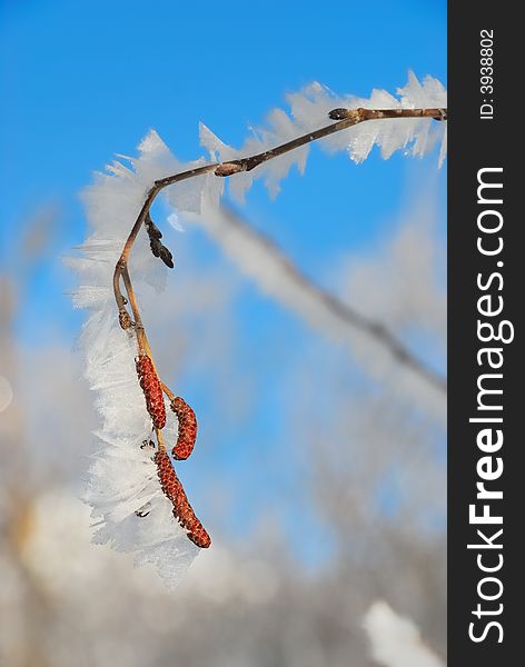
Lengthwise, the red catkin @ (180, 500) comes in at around 3 cm.
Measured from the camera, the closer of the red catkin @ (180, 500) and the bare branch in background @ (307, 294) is the red catkin.
